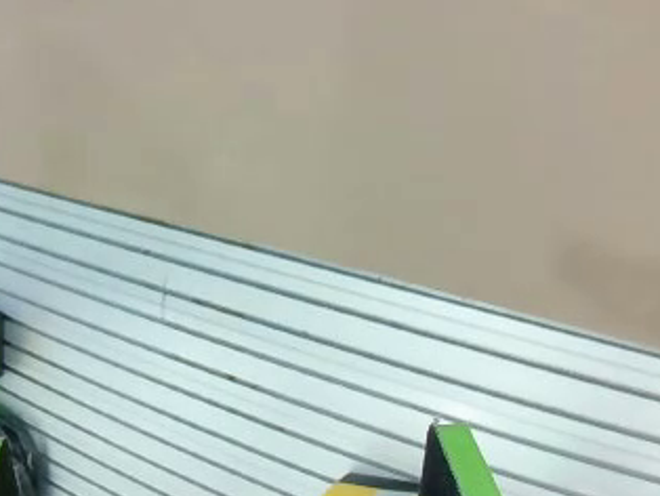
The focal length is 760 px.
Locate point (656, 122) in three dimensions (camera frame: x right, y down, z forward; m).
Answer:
(0.158, -0.058, 0.340)

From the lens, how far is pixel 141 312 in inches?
26.92

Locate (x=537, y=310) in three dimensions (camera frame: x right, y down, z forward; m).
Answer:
(0.107, 0.032, 0.385)

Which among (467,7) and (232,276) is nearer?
(467,7)

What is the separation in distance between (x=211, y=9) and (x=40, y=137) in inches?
6.64

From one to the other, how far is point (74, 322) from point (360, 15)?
47.3 centimetres

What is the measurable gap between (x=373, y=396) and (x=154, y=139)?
267 mm

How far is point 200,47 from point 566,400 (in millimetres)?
347

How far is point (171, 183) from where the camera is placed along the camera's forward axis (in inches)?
18.42

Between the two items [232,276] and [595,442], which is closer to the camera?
[595,442]

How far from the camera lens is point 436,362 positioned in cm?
56.6

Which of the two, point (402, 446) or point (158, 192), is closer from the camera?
point (158, 192)

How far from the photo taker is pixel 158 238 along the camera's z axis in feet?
2.164

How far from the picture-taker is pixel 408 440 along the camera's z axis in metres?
0.588

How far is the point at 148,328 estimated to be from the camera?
685 millimetres

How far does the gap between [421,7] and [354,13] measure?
0.125 feet

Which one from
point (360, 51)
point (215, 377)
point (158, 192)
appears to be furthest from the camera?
point (215, 377)

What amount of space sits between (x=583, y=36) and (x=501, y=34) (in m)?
0.041

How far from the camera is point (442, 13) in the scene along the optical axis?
0.374 meters

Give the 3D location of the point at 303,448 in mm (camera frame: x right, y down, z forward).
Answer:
(-19, 170, 633)

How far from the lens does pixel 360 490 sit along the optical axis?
576mm

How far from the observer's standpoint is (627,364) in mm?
502

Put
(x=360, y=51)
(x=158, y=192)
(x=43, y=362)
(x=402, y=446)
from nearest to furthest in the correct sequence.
(x=360, y=51), (x=158, y=192), (x=402, y=446), (x=43, y=362)
